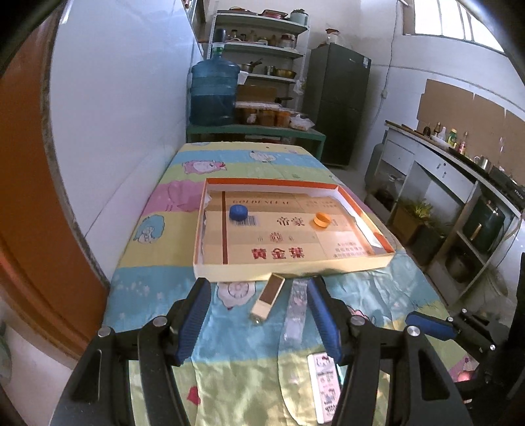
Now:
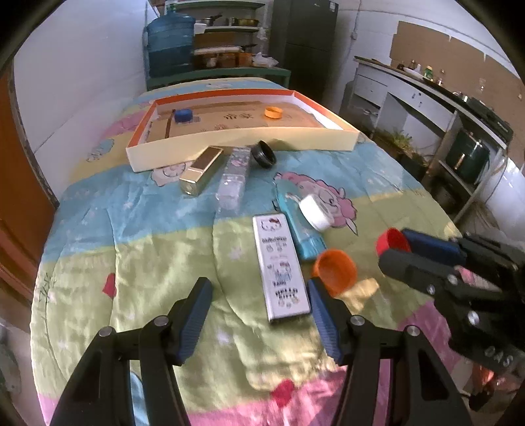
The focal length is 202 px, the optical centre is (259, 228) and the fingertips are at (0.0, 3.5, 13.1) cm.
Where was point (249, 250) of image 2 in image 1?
[304, 376]
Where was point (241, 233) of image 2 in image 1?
[299, 363]
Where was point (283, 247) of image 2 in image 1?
[331, 378]
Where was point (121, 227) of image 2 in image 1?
[197, 347]
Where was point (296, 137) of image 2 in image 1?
[344, 265]
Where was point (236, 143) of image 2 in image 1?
[295, 271]
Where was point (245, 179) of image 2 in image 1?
[305, 319]
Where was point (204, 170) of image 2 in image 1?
[271, 305]
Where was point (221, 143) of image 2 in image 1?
[283, 271]
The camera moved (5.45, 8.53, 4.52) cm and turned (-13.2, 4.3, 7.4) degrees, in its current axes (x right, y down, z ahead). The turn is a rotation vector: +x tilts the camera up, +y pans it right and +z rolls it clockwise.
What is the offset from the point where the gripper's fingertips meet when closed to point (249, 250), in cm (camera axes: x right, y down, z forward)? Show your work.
Match in image 1: (304, 376)
Lens distortion: too large to triangulate
Depth ≈ 14.1 cm
Right of the camera = (x − centre x) × depth ÷ focal length = (249 − 259) × 14.1 ÷ 202 = -0.7 cm
Down from the camera = (y − centre y) × depth ÷ focal length = (250 − 228) × 14.1 ÷ 202 = 1.5 cm
From the fingertips = (right, down, depth) − fingertips = (-0.7, 1.5, 14.1) − (0.0, 3.5, 13.1) = (-0.7, -2.0, 1.0) cm
Is that point where the fingertips would close? no
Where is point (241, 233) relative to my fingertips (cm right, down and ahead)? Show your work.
Match in image 1: (299, 363)
Lens distortion: too large to triangulate
Depth ≈ 15.0 cm
Right of the camera = (x − centre x) × depth ÷ focal length = (241 − 259) × 15.0 ÷ 202 = -1.3 cm
Down from the camera = (y − centre y) × depth ÷ focal length = (233 − 228) × 15.0 ÷ 202 = 0.4 cm
From the fingertips = (right, down, depth) − fingertips = (-1.3, 0.4, 15.0) − (0.0, 3.5, 13.1) = (-1.3, -3.1, 1.9) cm
Is that point where the fingertips would close? no
